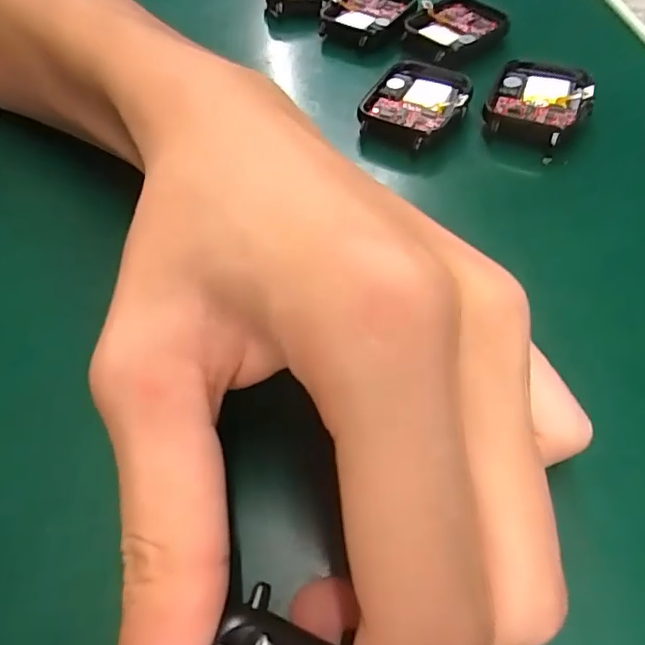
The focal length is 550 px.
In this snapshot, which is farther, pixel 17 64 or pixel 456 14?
pixel 456 14

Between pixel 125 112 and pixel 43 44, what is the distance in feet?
0.19

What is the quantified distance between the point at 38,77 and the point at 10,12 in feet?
0.09

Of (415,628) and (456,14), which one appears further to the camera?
(456,14)

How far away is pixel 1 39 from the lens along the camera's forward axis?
193 millimetres

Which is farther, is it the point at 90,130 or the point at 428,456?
the point at 90,130

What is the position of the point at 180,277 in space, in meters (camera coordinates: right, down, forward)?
(-0.028, -0.009, 0.108)

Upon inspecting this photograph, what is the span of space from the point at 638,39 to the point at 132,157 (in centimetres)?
23.3

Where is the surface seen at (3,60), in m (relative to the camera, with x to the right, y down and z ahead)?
(-0.118, -0.097, 0.197)

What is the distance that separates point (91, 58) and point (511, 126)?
149 mm

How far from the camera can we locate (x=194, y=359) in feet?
0.35

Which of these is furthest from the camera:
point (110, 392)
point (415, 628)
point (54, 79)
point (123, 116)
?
point (54, 79)

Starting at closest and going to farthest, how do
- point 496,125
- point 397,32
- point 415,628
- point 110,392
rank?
point 415,628 < point 110,392 < point 496,125 < point 397,32

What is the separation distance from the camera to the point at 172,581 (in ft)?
0.31

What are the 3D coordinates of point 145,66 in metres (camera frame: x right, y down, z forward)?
(-0.048, -0.069, 0.145)

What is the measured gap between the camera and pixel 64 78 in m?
0.17

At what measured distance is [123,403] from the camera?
10.3 cm

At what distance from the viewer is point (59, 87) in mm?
176

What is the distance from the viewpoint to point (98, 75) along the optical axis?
0.506 ft

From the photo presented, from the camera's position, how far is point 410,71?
0.740 ft

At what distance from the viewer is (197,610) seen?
93mm

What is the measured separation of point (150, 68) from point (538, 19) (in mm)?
230

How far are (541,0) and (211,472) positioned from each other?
1.013ft
